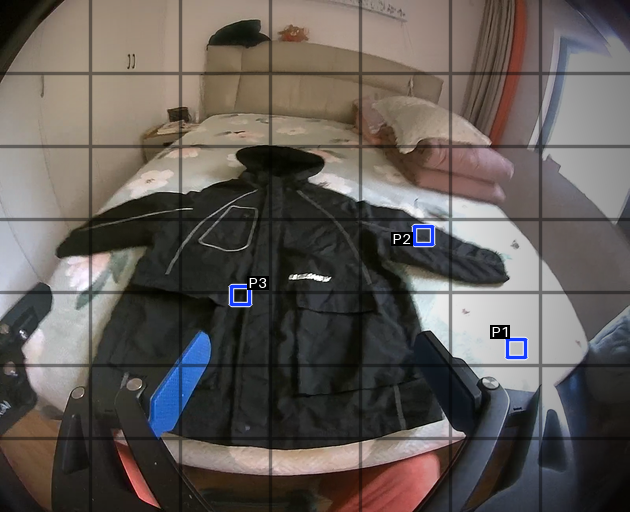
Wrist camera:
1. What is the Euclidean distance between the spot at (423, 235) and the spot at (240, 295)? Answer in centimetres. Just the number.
48.2
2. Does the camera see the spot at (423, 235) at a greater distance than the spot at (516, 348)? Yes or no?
yes
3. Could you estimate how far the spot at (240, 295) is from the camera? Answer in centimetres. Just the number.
40.0
